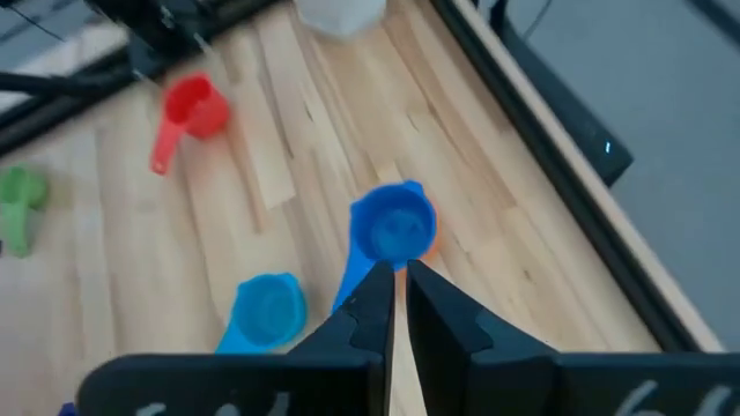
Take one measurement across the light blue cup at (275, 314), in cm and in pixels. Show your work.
Physical size ≈ 7.5 cm
Edge pixels: (231, 314), (305, 314)
Size in the image = 305 − 231 = 74 px
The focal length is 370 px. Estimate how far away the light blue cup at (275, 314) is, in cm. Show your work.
Depth = focal length × physical size ÷ size in the image = 370 × 7.5 ÷ 74 = 37.5 cm
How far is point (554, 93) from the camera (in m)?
0.776
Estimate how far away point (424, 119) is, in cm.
43.6
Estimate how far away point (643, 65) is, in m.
1.267
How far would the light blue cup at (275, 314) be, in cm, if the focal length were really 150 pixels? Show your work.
Depth = focal length × physical size ÷ size in the image = 150 × 7.5 ÷ 74 = 15.2 cm
